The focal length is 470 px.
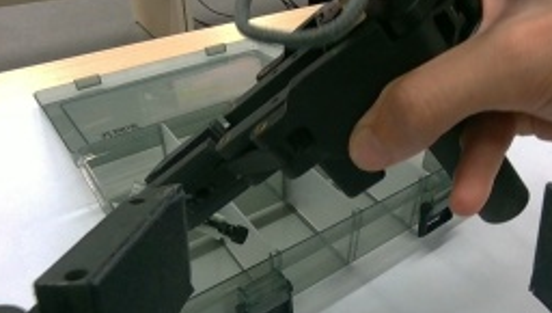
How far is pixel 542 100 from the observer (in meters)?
0.12

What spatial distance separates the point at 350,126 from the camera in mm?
145

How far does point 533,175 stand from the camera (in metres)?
0.32

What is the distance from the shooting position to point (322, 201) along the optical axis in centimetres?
25.8

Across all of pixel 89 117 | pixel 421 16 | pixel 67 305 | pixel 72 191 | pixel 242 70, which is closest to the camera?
pixel 67 305

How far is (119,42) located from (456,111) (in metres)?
2.16

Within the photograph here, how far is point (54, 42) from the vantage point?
2112mm

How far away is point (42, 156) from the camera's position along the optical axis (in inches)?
13.26

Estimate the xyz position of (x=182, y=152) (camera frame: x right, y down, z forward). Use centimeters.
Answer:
(-3.7, -0.2, 19.2)

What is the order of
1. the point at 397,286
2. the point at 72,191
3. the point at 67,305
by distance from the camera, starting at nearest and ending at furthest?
the point at 67,305
the point at 397,286
the point at 72,191

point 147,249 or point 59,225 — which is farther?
point 59,225

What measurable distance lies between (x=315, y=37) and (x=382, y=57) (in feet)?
0.07

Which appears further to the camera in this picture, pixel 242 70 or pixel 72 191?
pixel 242 70

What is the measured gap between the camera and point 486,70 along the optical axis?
12.2cm

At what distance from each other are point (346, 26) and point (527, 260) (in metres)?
0.20

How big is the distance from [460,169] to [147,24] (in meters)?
2.14

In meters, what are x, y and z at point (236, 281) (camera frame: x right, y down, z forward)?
(-0.016, 0.053, 0.198)

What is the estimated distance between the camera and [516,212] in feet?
0.62

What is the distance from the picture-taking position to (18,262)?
0.26m

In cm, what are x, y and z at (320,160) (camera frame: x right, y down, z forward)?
(1.5, 0.1, 15.2)

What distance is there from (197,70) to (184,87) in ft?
0.11

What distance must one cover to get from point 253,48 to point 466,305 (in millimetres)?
328

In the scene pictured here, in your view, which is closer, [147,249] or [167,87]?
[147,249]
